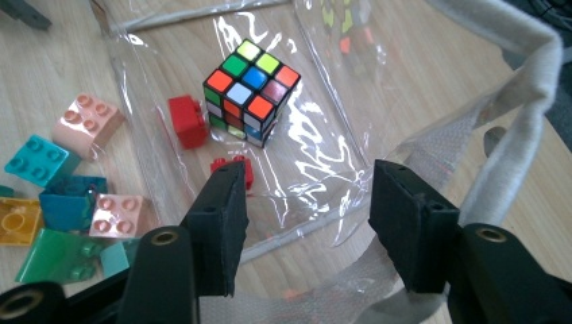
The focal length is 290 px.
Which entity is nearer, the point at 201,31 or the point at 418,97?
the point at 201,31

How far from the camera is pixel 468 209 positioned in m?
0.071

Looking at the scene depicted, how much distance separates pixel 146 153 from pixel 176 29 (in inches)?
5.17

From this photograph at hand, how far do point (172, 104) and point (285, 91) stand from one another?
0.302 ft

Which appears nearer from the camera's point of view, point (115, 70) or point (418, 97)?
point (115, 70)

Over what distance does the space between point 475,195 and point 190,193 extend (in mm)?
219

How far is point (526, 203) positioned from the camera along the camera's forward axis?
313 mm

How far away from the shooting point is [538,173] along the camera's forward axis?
0.328 m

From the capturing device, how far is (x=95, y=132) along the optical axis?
0.756 feet

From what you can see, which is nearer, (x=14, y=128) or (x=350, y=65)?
(x=14, y=128)

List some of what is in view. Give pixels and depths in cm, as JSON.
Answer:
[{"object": "cube", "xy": [250, 92], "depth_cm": 22.2}]

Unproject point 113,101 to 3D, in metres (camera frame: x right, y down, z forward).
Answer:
(-0.153, -0.053, 0.259)

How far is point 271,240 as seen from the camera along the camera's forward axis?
24.6 centimetres

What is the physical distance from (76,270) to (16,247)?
6.2 cm

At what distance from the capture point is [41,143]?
0.718 ft

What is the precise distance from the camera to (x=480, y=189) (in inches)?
2.76

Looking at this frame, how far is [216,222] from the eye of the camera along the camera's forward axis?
7.1 centimetres

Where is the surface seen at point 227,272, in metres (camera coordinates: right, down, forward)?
(-0.015, 0.028, 0.075)
